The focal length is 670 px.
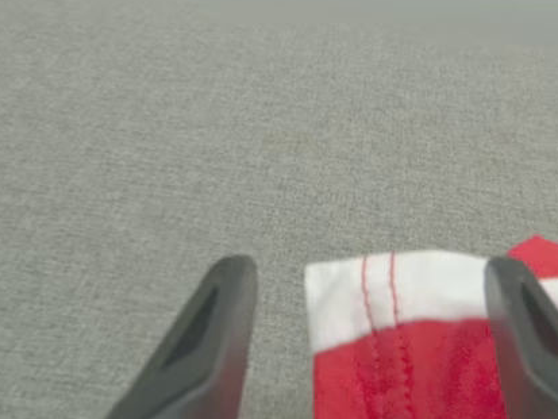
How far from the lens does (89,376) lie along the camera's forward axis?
18.3 centimetres

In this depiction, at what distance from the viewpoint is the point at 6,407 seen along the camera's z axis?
0.176 m

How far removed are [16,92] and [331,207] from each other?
14.5cm

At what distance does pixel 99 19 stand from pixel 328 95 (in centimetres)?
13.3

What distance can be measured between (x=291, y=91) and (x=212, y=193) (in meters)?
0.081

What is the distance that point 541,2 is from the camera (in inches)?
24.41

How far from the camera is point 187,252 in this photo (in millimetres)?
217

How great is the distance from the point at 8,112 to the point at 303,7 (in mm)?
169

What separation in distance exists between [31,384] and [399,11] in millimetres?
567

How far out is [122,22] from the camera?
1.148 ft

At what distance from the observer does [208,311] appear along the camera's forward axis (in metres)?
0.095

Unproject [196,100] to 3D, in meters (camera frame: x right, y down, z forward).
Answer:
(-0.033, -0.045, 0.288)

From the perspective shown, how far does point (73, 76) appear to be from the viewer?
0.994ft

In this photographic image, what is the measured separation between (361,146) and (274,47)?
0.309 feet

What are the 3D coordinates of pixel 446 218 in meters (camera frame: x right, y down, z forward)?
(0.059, 0.003, 0.228)

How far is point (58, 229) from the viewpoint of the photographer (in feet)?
0.740

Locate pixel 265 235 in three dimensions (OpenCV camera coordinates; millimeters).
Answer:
(-3, 9, 222)

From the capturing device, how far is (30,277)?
0.210m
